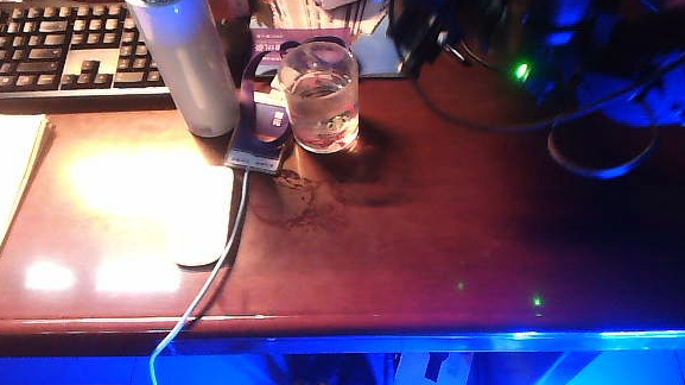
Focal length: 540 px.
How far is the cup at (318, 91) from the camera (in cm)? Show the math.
True span ≈ 11.5 cm
Endpoints: (318, 40), (318, 152)
Span in pixels = 152 − 40 = 112 px
Depth = focal length × true span / span in pixels = 540 × 11.5 / 112 = 55.4 cm
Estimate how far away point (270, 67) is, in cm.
64.4
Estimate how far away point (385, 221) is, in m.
0.533
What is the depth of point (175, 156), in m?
0.585
